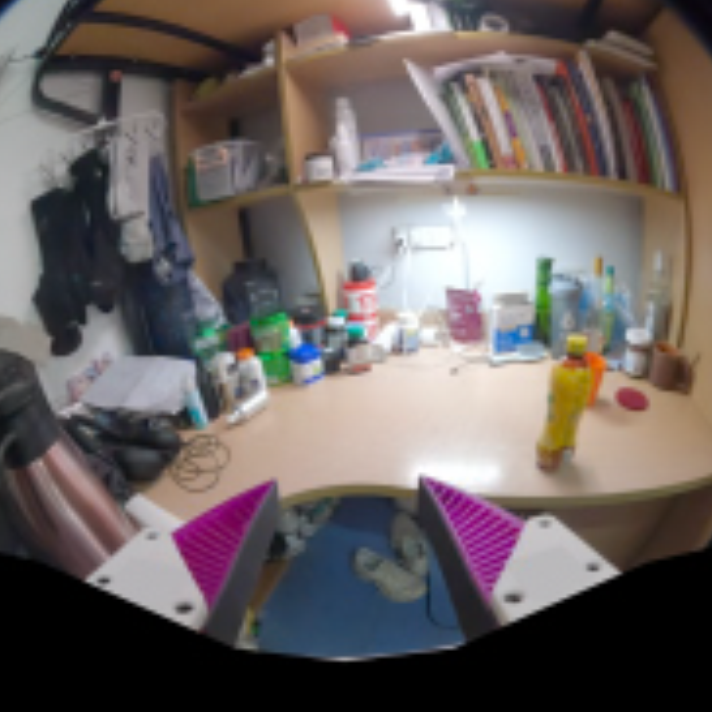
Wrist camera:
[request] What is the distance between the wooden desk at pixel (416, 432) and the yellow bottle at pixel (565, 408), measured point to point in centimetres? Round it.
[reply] 28 cm.
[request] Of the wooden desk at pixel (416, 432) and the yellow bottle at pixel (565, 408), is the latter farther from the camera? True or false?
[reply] False.
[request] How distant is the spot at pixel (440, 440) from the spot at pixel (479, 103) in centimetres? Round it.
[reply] 71 cm.
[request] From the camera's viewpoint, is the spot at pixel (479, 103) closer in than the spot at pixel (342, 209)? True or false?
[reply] True.
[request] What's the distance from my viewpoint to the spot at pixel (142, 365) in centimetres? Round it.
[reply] 69 cm.
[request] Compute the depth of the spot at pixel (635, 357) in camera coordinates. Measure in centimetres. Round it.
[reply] 62 cm.
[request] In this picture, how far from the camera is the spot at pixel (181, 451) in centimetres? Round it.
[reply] 59 cm.
